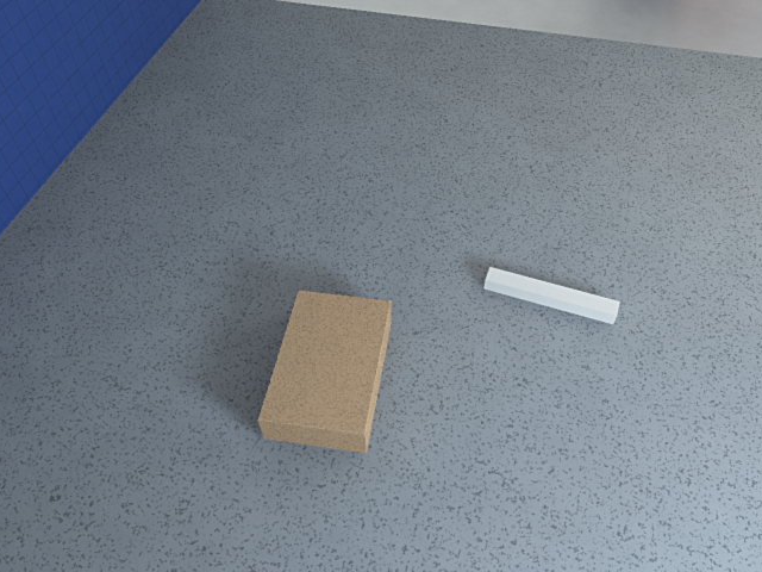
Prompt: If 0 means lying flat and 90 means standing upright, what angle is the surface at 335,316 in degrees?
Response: 0

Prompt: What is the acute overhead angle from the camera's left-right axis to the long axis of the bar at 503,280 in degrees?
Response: 21

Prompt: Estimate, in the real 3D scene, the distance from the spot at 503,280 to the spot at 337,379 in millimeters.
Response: 218

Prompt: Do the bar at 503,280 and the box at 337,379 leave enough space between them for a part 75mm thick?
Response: yes

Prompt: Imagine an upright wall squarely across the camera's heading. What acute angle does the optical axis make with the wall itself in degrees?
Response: 39

